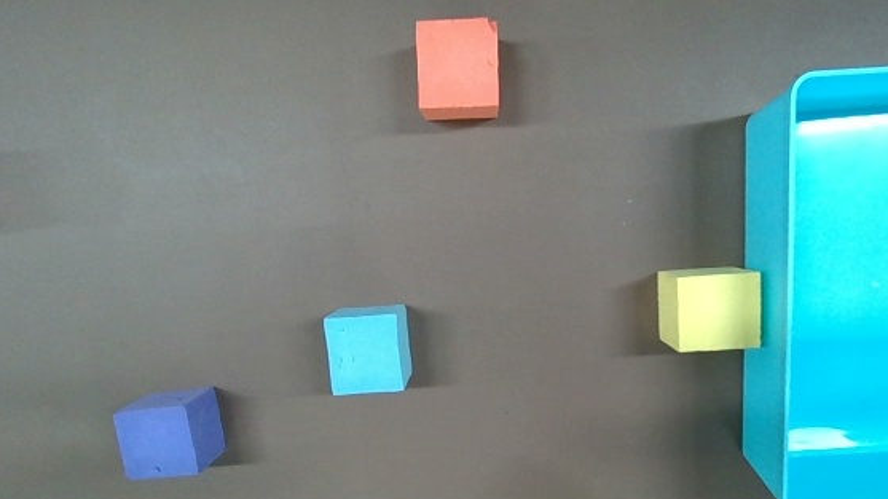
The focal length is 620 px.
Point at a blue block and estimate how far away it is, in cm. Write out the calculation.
Pixel: (365, 338)
Opposite edges: (365, 308), (371, 392)
Span in the image = √((371 - 365)² + (392 - 308)²) = 84 px
Physical span ≈ 6.7 cm
Distance = focal length · physical span / span in the image = 620 · 6.7 / 84 = 49.5 cm
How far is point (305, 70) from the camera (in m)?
0.508
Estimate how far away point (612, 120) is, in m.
0.509
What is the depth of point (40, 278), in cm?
54.3
